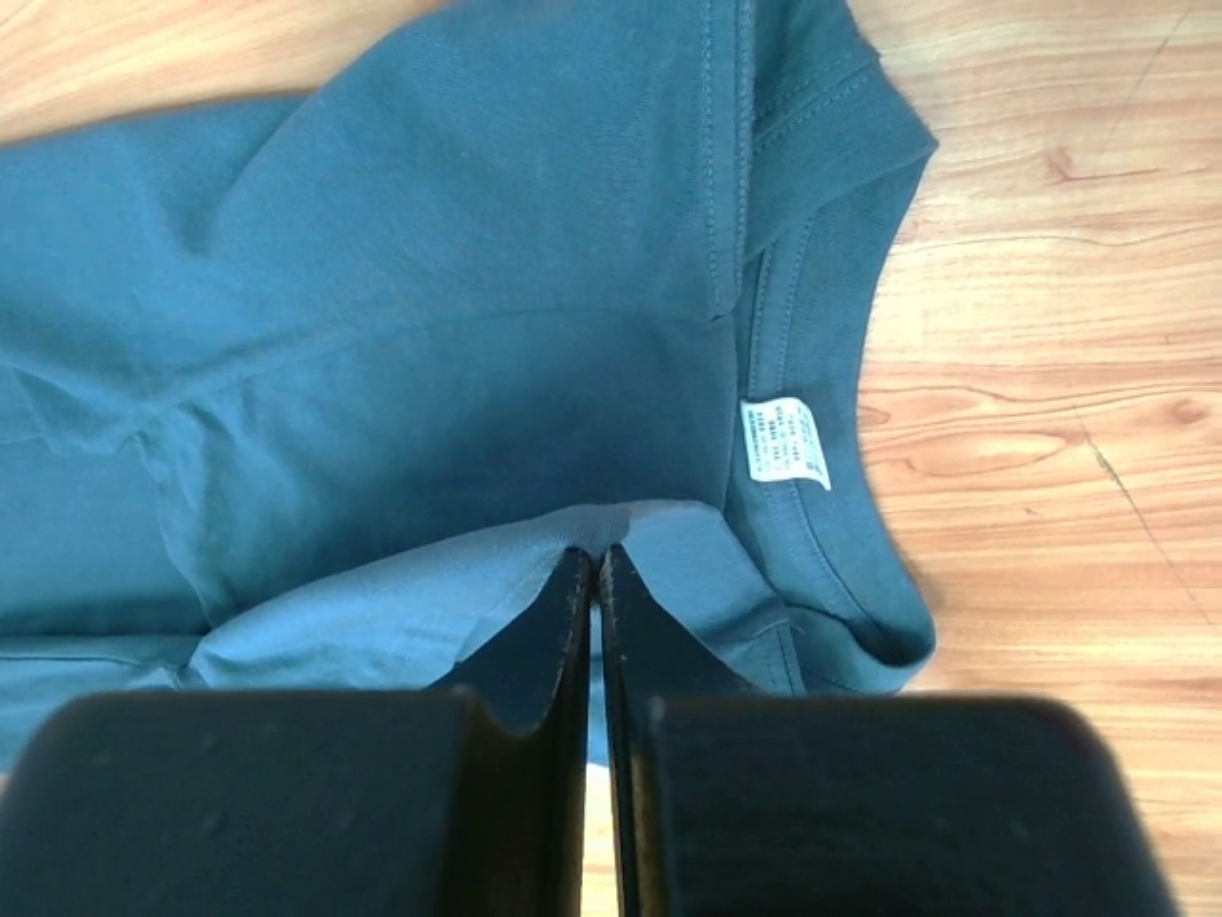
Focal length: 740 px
Prompt: I want to know how far the label located at (783, 434) is from the camera. (Unit: cm) No need to be exact.
Response: 22

Prompt: In the real world, how wide is the label located at (783, 434)? (Unit: cm) No need to be exact.
Response: 2

